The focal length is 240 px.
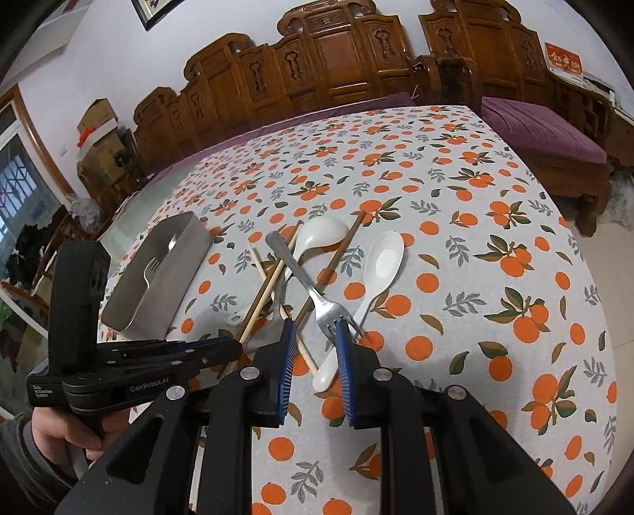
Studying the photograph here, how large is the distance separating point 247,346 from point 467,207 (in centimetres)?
28.6

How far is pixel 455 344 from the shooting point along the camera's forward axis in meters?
0.16

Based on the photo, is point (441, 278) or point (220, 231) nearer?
point (441, 278)

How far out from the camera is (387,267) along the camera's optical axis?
22.0 cm

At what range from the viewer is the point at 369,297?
0.21 meters

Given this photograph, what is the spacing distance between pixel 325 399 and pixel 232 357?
0.275 feet

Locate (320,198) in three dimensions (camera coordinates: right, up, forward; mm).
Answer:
(7, 97, 334)

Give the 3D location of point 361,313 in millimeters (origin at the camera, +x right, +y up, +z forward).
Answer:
(39, -40, 207)

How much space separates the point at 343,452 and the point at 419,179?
1.059ft

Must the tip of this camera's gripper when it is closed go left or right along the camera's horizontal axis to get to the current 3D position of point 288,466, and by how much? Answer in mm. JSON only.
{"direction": "left", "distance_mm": 22}

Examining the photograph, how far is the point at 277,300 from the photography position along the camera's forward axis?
0.25 m

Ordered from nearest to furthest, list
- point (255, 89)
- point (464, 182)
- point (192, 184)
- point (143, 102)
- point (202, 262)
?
point (464, 182) < point (202, 262) < point (192, 184) < point (255, 89) < point (143, 102)

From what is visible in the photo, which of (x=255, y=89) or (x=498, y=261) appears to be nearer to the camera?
(x=498, y=261)

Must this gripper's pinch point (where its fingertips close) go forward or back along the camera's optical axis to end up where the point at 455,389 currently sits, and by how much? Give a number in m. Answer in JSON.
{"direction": "back", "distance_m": 0.062}

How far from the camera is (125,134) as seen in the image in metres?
1.47

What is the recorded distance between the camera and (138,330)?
228mm

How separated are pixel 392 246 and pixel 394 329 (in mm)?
79

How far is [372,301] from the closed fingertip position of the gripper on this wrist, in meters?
0.10

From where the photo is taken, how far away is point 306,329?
0.21m

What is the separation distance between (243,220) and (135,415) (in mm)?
324

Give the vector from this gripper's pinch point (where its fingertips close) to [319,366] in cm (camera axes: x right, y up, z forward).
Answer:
(0.2, -4.4, 5.9)

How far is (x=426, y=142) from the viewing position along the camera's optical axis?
0.36 meters

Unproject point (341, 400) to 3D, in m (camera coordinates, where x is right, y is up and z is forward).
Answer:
(0.020, -0.100, 0.165)

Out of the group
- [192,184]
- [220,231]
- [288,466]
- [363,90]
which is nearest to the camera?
[288,466]

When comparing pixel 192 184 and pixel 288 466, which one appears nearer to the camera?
pixel 288 466

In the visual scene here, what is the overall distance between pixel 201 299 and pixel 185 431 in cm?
25.6

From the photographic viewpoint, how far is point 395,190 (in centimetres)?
29.7
